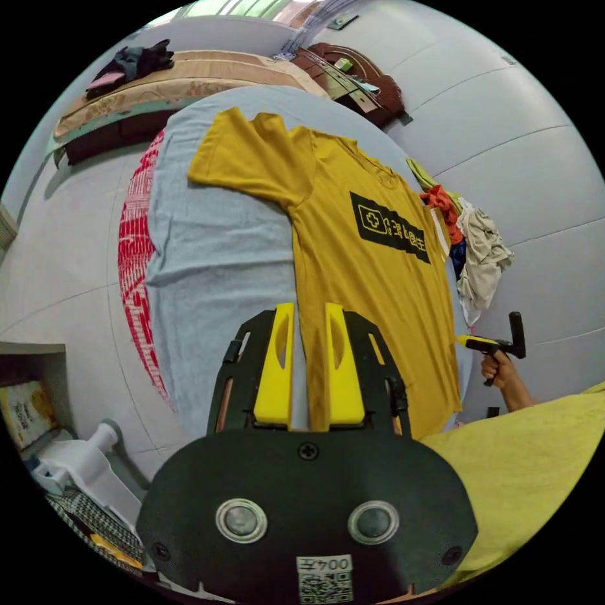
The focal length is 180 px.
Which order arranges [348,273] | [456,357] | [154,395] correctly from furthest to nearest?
[456,357], [348,273], [154,395]

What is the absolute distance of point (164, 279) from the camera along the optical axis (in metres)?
0.145

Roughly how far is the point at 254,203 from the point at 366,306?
0.702 feet

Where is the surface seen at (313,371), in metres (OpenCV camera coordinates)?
(0.012, 0.080, 0.203)

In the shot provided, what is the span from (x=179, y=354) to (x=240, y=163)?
0.825 feet

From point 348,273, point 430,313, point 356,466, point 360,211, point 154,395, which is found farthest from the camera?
point 430,313

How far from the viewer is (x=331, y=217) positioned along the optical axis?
269 millimetres

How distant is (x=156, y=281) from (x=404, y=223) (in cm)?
50.5

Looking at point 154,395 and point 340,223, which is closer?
point 154,395

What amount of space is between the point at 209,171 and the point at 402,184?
0.553m

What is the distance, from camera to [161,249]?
14.7cm

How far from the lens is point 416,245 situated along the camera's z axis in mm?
412

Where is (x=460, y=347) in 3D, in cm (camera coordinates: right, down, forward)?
(59.0, 16.2, 51.1)

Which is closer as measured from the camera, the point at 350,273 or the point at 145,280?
the point at 145,280

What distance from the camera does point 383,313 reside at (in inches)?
11.21

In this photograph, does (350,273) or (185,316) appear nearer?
(185,316)

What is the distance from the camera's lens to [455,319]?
51.9 cm

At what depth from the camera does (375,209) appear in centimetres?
34.0

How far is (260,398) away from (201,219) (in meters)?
0.195

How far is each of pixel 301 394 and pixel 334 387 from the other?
143 mm

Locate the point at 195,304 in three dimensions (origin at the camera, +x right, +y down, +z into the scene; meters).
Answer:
(-0.102, 0.001, 0.159)

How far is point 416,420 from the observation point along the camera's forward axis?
0.299 m

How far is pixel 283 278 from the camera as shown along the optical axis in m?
0.211
